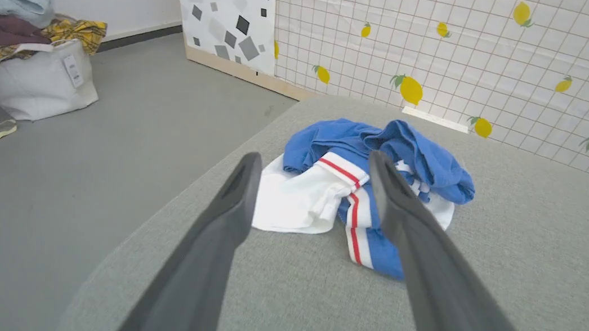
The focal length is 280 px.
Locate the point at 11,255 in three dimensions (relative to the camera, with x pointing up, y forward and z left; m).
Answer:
(-0.198, 0.605, 0.617)

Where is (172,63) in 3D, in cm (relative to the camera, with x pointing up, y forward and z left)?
(52.3, 137.1, 62.1)

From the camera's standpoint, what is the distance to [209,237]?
7.4 cm

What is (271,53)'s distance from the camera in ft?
3.580

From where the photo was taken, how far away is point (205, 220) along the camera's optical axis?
79mm

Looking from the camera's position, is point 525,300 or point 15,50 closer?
point 525,300

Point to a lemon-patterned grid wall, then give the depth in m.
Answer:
[480, 33], 0.710 m

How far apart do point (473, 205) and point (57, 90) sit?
3.967ft

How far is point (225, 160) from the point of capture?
375mm

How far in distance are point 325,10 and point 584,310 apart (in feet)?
3.123

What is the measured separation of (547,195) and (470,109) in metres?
0.612

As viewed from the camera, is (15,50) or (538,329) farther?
(15,50)

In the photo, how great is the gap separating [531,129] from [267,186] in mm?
896

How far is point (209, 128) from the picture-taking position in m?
0.996

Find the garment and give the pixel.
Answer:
[362,173]

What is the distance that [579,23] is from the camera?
59.1 centimetres

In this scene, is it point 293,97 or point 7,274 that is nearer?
point 7,274

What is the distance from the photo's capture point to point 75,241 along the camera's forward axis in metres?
0.644

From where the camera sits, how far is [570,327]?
8.23 inches
